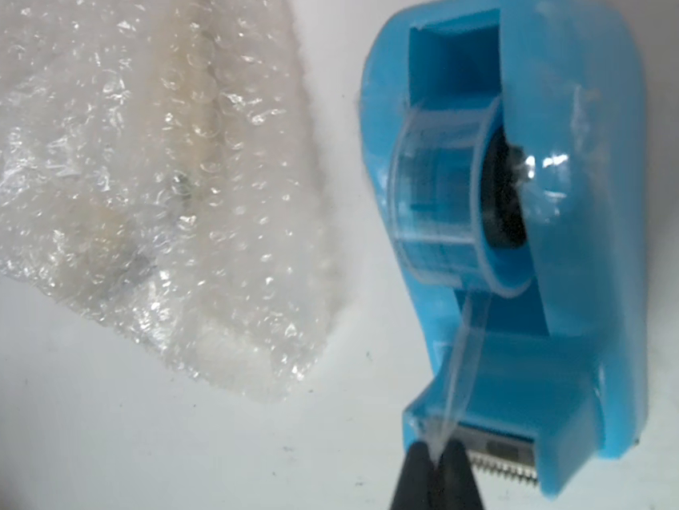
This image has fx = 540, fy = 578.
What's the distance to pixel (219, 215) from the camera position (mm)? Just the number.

187

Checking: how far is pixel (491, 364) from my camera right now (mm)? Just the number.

121

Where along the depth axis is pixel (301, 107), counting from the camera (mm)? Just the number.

186

